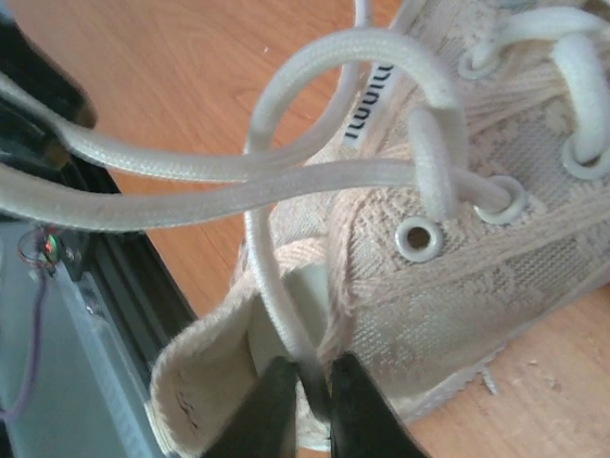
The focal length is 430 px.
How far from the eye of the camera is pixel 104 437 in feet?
1.226

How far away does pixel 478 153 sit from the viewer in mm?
75

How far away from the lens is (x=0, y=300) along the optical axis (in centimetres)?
61.8

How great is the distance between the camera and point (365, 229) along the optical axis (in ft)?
0.278

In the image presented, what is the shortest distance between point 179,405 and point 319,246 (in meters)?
0.064

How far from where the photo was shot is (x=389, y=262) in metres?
0.083

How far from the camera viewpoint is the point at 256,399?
0.069 meters

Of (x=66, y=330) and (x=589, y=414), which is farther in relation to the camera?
(x=66, y=330)

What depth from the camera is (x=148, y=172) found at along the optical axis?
0.073 m

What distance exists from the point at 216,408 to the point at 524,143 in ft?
0.361

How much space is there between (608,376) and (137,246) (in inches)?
11.19

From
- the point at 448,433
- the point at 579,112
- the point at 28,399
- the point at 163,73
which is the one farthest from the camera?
the point at 28,399

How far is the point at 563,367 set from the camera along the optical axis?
0.126m

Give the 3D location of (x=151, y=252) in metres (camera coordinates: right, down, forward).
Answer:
(-0.107, 0.016, 0.298)

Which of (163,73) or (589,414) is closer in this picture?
(589,414)

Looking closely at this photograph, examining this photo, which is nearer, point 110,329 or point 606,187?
point 606,187

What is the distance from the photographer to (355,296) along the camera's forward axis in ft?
0.286

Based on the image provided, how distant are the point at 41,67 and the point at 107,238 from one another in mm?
304

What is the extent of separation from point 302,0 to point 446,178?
15.5cm

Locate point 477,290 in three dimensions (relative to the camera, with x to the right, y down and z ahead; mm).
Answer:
(33, 12, 80)

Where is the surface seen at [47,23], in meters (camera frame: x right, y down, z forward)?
(-0.251, -0.200, 0.410)

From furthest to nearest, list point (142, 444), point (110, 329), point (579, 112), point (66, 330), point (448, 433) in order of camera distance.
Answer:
point (66, 330) > point (110, 329) > point (142, 444) > point (448, 433) > point (579, 112)
